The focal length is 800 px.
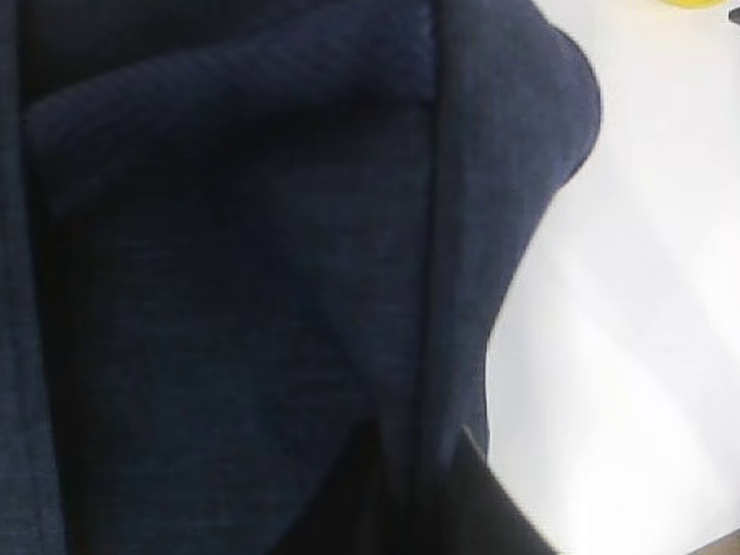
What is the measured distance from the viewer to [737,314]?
1.578 feet

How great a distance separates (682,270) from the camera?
457 millimetres

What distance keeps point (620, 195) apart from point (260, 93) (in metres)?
0.353

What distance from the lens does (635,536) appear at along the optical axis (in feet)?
1.468

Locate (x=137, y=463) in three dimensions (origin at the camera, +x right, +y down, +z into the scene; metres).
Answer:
(-0.035, 0.028, 0.120)

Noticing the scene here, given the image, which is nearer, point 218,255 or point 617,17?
point 218,255

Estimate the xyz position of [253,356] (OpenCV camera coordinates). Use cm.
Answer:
(-1.7, 1.2, 11.9)

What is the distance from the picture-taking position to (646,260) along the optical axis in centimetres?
44.3

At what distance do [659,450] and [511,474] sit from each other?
0.106 metres

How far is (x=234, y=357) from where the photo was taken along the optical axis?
0.119 m

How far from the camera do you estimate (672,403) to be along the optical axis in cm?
45.7

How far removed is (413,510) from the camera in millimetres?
98

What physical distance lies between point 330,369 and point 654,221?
1.216ft

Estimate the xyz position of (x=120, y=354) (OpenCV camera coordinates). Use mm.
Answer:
(-37, 12, 121)

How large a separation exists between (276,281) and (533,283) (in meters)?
0.302

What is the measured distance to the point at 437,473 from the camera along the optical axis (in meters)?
0.098

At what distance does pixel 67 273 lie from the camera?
12.1 cm

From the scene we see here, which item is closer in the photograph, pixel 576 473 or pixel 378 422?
pixel 378 422
